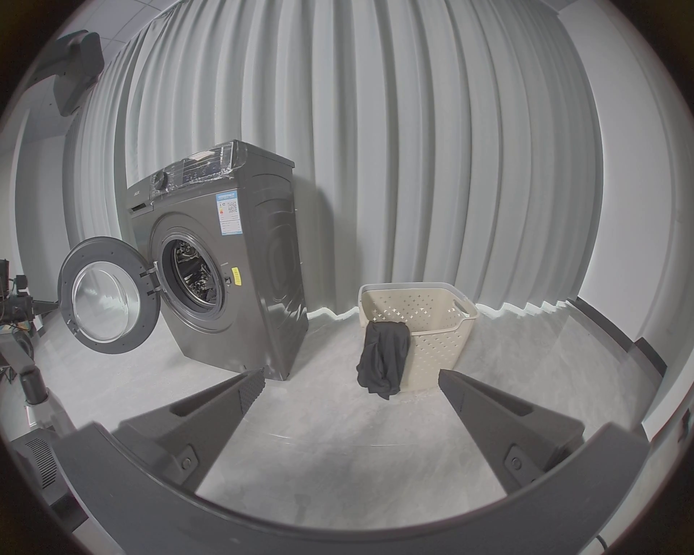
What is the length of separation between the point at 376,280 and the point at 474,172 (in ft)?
2.647

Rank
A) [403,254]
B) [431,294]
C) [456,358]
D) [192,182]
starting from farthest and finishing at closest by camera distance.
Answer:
[403,254]
[431,294]
[456,358]
[192,182]

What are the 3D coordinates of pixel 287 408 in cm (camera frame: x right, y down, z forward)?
(-22.3, 48.8, 58.7)

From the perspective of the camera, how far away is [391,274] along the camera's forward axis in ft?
3.508

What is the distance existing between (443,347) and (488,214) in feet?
2.514

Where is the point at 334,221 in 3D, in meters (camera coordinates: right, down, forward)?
(-0.067, -0.269, 0.896)

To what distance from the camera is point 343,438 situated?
48.8cm

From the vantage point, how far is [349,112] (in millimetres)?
730

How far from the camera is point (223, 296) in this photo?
53.7cm

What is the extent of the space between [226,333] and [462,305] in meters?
0.869

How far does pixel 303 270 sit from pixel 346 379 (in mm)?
592

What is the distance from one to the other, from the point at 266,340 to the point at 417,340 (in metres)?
0.484

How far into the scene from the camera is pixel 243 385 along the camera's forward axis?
7.4 centimetres

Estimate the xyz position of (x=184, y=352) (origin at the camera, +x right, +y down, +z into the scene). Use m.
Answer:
(-0.836, 0.392, 0.725)

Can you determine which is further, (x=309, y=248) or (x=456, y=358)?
(x=309, y=248)

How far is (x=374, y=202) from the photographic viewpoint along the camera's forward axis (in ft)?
2.902

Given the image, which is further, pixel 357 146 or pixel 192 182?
pixel 357 146

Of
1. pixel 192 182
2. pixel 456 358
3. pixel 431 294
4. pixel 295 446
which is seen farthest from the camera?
pixel 431 294

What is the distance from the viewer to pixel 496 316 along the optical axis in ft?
3.388

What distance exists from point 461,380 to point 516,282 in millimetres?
1423

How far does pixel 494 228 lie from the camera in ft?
2.883

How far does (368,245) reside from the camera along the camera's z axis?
99.1 centimetres

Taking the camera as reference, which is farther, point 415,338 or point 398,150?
point 398,150
